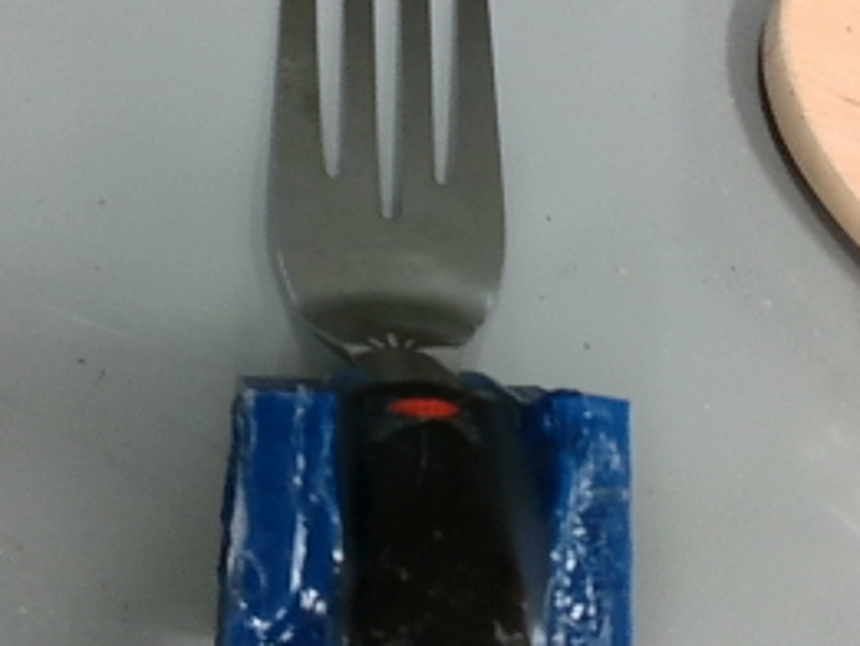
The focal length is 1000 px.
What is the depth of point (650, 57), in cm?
21.0
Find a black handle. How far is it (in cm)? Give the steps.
Pixel: (443, 505)
Edges: (344, 514), (535, 514)
Size in pixels = 535 - 344 = 191 px
Actual size ≈ 2.3 cm
Depth = focal length · actual size / size in pixels = 1000 · 2.3 / 191 = 12.0 cm
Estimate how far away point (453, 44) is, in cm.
20.1
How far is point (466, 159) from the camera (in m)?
0.189
